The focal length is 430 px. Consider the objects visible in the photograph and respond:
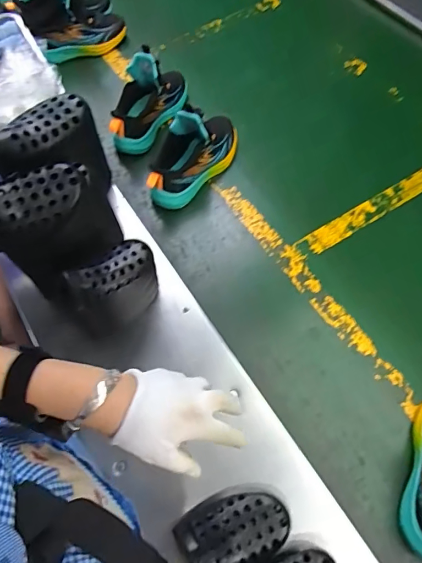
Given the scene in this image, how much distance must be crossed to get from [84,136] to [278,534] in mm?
569

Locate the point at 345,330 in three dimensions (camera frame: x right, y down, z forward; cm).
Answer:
(20.1, 7.1, 65.6)

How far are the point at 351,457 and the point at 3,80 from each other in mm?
853

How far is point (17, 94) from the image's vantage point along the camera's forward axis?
2.392ft

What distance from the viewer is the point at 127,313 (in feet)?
2.077

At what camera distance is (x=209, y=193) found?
0.775 m

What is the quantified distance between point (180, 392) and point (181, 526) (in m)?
0.197

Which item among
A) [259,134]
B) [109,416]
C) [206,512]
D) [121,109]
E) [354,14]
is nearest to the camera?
[109,416]

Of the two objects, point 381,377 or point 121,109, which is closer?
point 381,377

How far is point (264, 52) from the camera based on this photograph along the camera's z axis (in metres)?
0.922

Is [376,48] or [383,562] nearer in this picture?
[383,562]

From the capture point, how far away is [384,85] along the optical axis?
0.872 metres

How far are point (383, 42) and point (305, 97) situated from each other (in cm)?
20.6

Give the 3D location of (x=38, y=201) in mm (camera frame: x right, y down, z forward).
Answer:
(-222, -103, 533)

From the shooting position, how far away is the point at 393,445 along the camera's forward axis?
585 mm

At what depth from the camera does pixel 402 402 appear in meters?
0.610

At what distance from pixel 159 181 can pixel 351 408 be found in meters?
0.453

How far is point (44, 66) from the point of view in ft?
2.530

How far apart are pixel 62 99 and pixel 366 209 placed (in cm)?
52.1

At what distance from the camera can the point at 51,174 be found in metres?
0.540

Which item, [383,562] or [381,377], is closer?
[383,562]

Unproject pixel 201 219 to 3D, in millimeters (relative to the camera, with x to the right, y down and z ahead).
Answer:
(-19, -112, 752)

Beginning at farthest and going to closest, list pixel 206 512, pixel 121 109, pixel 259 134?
pixel 259 134 → pixel 121 109 → pixel 206 512
